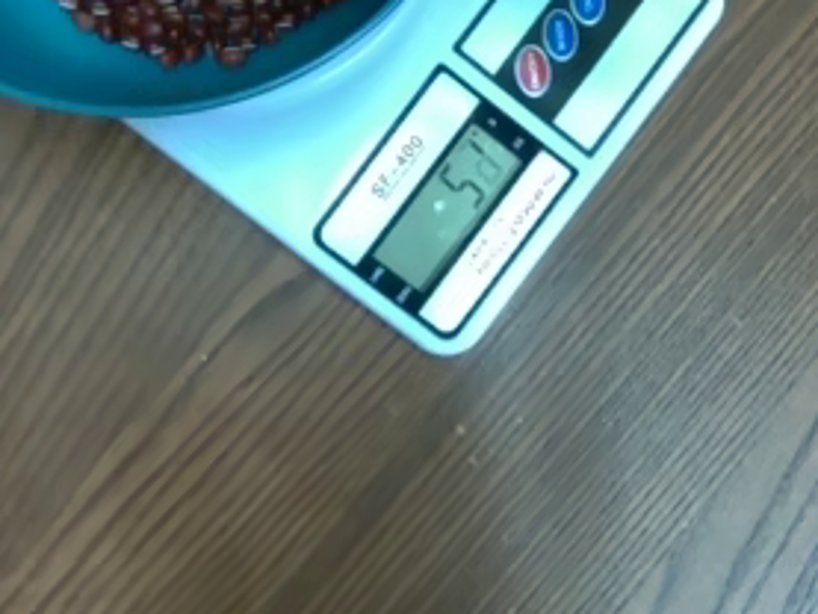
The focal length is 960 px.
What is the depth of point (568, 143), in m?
0.303
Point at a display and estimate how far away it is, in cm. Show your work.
Location: (476, 172)
Edges: (397, 276), (496, 143)
Span in the image = √((496 − 397)² + (276 − 143)²) = 166 px
Actual span ≈ 5.2 cm
Depth = focal length × actual span / span in the image = 960 × 5.2 / 166 = 30.1 cm
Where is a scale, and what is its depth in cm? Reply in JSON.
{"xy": [417, 166], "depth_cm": 29.8}
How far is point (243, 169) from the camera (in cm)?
29.7
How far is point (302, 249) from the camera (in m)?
0.297
